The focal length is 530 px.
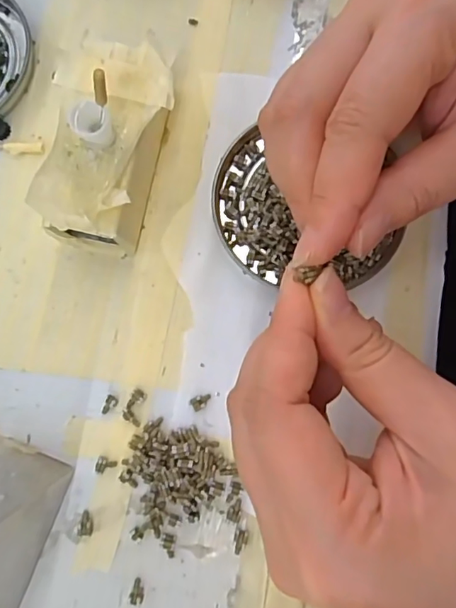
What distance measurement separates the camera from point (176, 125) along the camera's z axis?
22.9 cm

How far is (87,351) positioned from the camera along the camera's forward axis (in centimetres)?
22.6

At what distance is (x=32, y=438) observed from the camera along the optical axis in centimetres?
22.4

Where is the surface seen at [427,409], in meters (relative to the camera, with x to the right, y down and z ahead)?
(0.055, 0.028, 0.148)

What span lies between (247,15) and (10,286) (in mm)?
164

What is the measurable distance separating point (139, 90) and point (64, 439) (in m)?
0.144

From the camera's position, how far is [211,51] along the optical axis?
0.759 feet

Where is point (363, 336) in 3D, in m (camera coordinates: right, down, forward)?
(0.039, 0.008, 0.155)

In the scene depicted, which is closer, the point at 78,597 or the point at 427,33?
the point at 427,33

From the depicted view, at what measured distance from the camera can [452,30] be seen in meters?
0.140

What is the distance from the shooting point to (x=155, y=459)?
215 mm

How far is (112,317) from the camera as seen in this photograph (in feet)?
0.744

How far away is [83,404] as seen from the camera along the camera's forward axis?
225 millimetres

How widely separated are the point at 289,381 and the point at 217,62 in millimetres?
159

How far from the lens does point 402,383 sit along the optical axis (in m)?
0.151

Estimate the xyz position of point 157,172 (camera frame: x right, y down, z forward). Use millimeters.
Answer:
(-31, -59, 228)

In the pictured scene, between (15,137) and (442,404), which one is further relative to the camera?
(15,137)

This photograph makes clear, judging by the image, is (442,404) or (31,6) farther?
(31,6)

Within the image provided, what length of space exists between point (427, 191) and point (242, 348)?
101mm

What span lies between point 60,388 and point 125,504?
5.3 cm

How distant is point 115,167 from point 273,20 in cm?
11.0
